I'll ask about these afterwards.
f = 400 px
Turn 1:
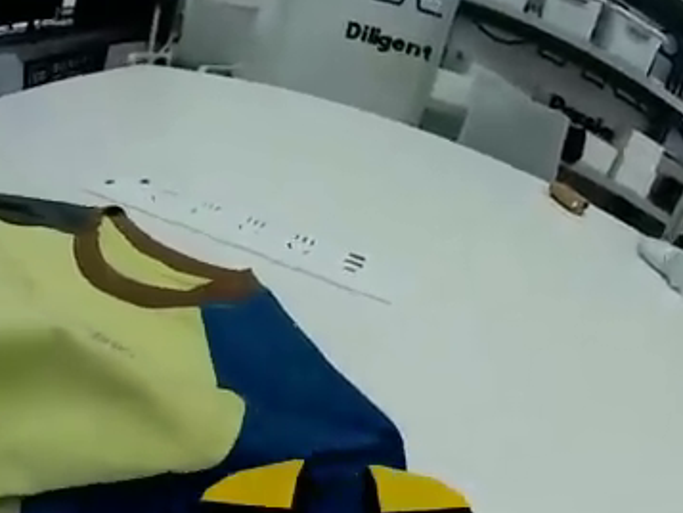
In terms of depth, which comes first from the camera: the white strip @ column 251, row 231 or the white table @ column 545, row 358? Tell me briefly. The white table is closer to the camera.
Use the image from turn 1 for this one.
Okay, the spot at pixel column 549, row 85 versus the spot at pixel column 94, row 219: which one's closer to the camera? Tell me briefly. Should be the spot at pixel column 94, row 219.
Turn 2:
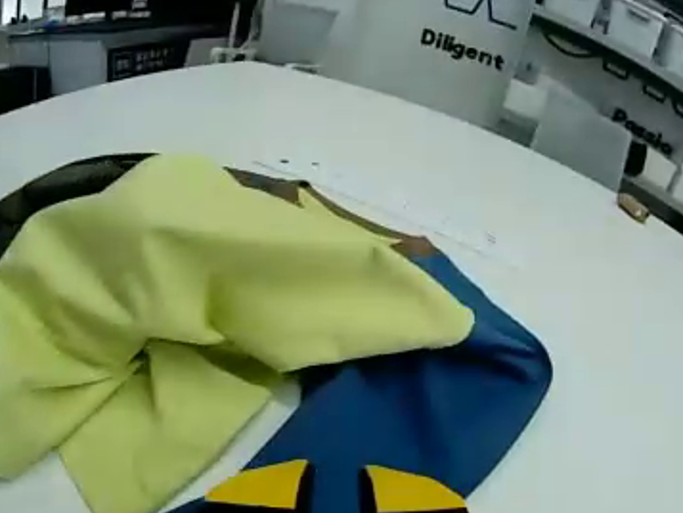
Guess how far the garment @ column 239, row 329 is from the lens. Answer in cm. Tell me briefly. Close to 18.3 cm.
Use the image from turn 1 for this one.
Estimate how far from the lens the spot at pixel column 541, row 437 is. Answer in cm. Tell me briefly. It's roughly 20.0 cm from the lens.
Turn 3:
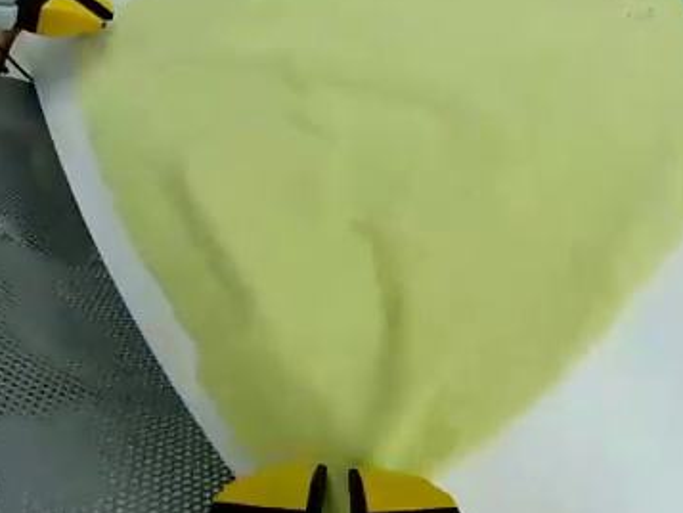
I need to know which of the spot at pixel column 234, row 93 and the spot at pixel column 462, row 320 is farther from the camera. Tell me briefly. That would be the spot at pixel column 234, row 93.
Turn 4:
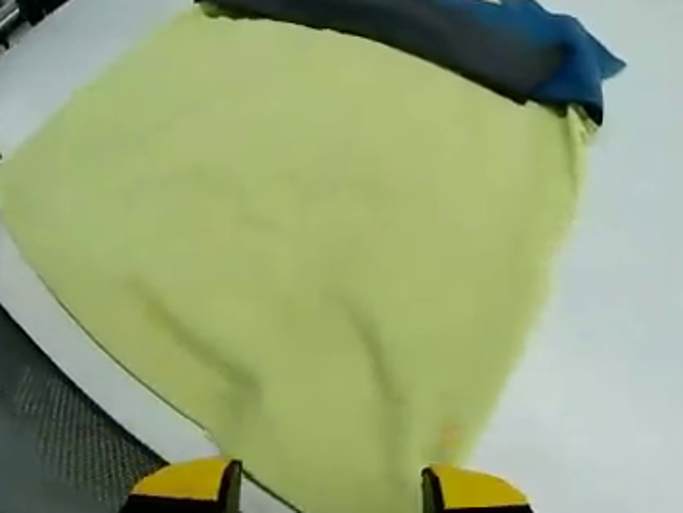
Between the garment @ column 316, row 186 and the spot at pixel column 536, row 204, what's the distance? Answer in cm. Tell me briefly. Roughly 11.0 cm in a straight line.
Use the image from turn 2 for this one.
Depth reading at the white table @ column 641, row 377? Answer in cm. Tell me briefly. It's 25.9 cm away.
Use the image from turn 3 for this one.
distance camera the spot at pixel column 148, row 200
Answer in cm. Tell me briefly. Its depth is about 17.1 cm.
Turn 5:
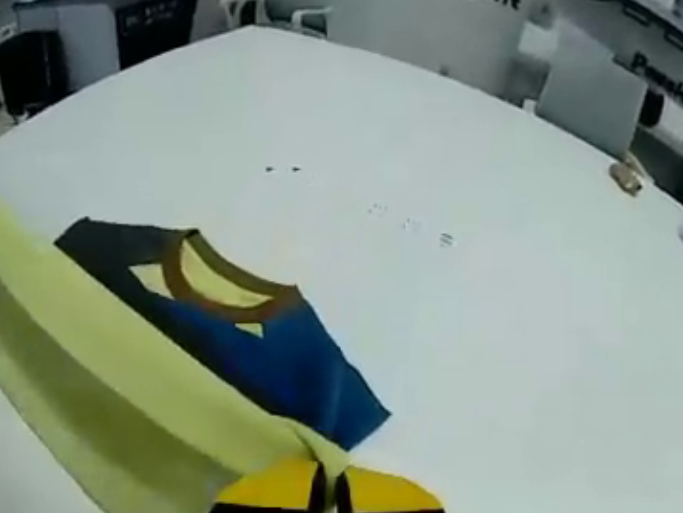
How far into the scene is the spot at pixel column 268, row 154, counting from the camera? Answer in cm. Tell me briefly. Approximately 51.3 cm.
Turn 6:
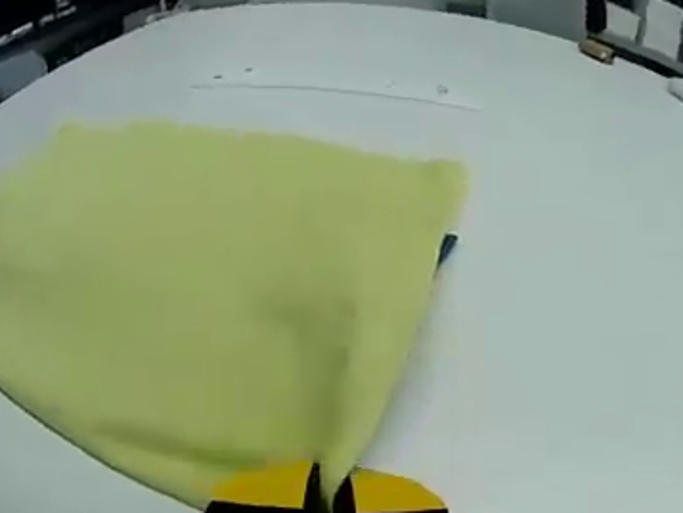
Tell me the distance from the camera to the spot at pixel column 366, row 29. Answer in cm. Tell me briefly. Around 56.6 cm.
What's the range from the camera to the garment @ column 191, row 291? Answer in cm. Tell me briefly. 16.0 cm or so.
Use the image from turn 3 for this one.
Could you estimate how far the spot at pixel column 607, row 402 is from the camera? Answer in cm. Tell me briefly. Estimated at 10.8 cm.
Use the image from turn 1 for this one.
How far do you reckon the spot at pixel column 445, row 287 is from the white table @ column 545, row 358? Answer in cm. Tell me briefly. The distance is about 9.7 cm.
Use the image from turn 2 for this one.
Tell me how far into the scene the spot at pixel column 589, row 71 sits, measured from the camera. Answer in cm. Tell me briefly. I'd say 191.6 cm.
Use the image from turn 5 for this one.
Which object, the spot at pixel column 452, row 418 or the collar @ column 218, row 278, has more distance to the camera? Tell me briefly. I'd go with the collar @ column 218, row 278.
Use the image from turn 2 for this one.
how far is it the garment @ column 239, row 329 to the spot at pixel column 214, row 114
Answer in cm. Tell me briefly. It comes to 45.0 cm.
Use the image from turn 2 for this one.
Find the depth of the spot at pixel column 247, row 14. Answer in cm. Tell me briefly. It's roughly 219.5 cm from the lens.
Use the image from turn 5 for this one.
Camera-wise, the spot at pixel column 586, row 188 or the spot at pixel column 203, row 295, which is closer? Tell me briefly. I'd say the spot at pixel column 203, row 295.
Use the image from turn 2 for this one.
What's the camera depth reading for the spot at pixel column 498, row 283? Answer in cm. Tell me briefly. Approximately 31.9 cm.
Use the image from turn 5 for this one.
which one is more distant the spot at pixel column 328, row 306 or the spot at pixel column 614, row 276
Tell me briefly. The spot at pixel column 614, row 276, by depth.
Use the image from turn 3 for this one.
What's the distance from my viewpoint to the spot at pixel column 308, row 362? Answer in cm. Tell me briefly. Approximately 13.2 cm.
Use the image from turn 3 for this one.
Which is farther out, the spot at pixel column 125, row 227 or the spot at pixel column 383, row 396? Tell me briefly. The spot at pixel column 125, row 227 is deeper.
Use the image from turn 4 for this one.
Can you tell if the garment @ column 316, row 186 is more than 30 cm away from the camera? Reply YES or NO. NO
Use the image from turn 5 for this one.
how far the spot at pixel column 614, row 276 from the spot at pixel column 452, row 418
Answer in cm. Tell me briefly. approx 35.2 cm
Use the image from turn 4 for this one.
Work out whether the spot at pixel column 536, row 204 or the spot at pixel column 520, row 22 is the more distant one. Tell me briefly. My answer is the spot at pixel column 520, row 22.
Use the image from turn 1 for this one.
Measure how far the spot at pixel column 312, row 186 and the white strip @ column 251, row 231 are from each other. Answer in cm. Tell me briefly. Estimated: 12.1 cm.
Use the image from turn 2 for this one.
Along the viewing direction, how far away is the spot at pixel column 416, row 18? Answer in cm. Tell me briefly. I'd say 218.2 cm.
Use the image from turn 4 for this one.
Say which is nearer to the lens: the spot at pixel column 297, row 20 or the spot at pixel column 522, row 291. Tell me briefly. The spot at pixel column 522, row 291 is nearer.
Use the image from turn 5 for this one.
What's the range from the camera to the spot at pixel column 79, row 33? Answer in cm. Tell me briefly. Somewhere near 163.4 cm.
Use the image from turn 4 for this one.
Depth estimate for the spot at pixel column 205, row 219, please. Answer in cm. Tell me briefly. 19.0 cm.
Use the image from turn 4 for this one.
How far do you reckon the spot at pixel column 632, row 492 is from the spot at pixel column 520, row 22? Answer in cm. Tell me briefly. Around 33.1 cm.
